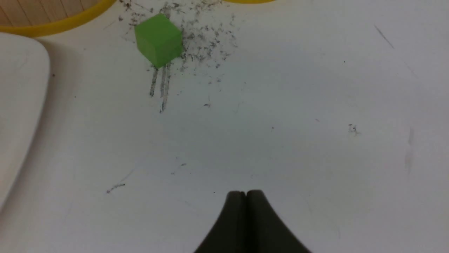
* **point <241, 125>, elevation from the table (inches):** 0.0
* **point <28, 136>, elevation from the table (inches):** 0.8
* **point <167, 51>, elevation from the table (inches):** 0.7
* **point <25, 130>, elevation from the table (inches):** 0.6
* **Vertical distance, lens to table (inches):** 11.3
